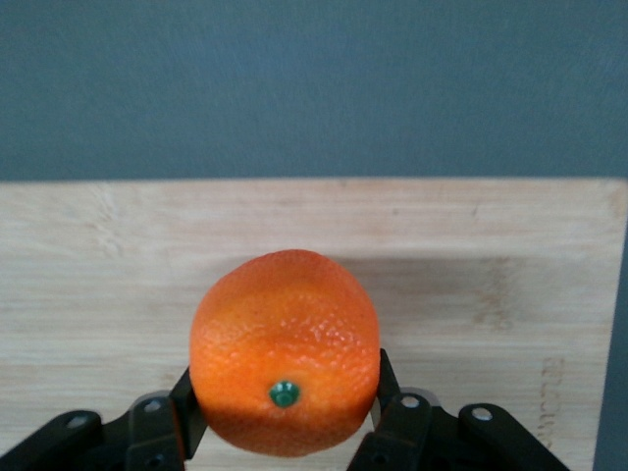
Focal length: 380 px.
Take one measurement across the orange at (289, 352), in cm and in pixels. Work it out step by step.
Real span ≈ 6.2 cm
Opposite edges: (190, 352), (379, 352)
Span in pixels = 379 − 190 = 189 px
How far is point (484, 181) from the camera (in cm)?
17.0
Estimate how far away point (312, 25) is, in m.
0.171
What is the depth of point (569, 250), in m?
0.173
